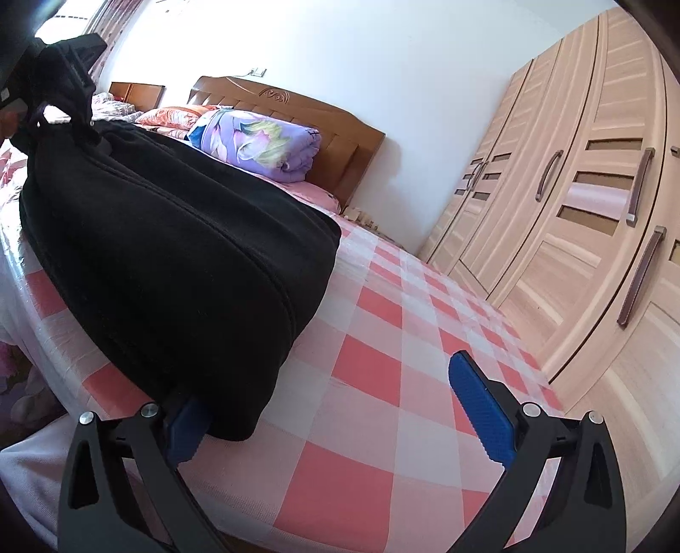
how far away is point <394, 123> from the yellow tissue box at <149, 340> I can't see the yellow tissue box here.
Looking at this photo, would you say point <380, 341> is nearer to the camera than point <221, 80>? yes
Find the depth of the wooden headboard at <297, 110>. 5.2 feet
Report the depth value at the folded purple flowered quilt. 3.7 feet
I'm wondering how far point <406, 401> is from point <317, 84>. 6.9 feet
